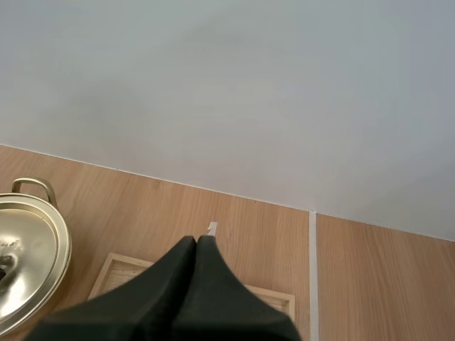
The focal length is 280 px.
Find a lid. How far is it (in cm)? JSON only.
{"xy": [35, 239], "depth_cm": 32.9}
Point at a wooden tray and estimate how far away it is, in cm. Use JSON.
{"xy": [119, 269], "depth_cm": 38.0}
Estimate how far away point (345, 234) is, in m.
0.464
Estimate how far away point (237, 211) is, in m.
0.468
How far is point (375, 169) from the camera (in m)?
0.376
